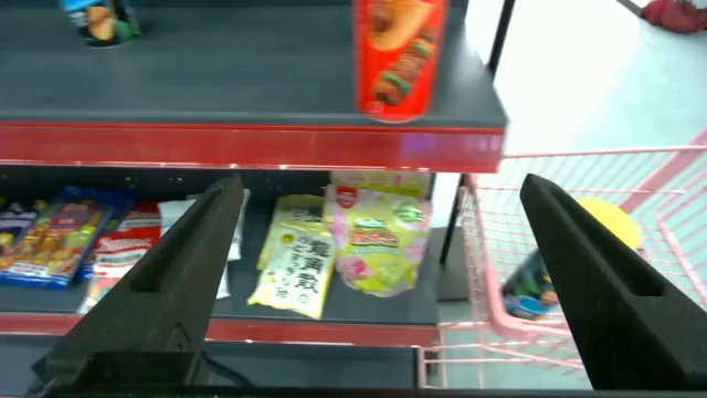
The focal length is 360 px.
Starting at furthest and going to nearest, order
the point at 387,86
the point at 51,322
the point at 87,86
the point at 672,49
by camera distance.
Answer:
the point at 672,49
the point at 51,322
the point at 87,86
the point at 387,86

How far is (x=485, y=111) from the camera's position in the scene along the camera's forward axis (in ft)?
1.056

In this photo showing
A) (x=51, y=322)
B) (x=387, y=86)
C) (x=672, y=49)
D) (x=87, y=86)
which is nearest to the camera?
(x=387, y=86)

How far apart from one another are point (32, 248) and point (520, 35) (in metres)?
2.753

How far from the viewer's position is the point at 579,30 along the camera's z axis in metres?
2.462

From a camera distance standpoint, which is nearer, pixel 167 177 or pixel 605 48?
pixel 167 177

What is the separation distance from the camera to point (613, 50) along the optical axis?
7.473ft

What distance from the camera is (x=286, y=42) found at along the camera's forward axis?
444 millimetres

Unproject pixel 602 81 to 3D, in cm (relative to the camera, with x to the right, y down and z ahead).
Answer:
(146.8, -70.1, 206.4)

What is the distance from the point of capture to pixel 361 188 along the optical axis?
0.578 meters

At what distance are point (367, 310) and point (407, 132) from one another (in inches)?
16.30

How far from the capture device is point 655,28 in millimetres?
2454

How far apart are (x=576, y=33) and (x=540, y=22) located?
25.2cm

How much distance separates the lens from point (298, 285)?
2.148 feet

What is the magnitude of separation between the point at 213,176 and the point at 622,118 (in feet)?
6.663

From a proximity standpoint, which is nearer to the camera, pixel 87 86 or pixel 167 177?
pixel 87 86

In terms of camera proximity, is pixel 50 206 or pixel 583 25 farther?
pixel 583 25

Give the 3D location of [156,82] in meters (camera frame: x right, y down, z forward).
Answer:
(-0.203, -0.127, 0.381)

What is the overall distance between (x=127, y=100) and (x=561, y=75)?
2.377 m

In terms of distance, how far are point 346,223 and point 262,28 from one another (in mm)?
310

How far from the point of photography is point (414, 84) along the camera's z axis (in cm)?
28.7

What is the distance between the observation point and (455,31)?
43.9cm

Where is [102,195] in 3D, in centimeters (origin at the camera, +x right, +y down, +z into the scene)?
(-54.4, -1.6, 80.0)
